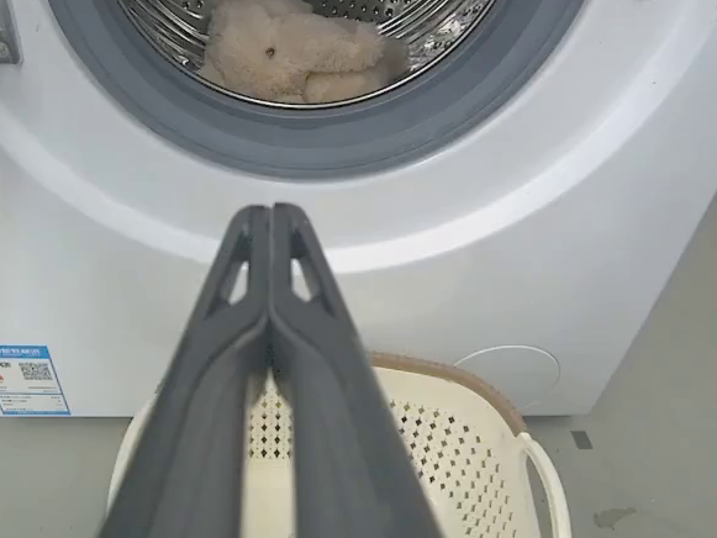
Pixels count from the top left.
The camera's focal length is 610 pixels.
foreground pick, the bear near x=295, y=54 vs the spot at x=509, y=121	the spot at x=509, y=121
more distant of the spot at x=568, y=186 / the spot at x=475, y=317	the spot at x=475, y=317
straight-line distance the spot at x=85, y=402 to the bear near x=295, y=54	38.7 centimetres
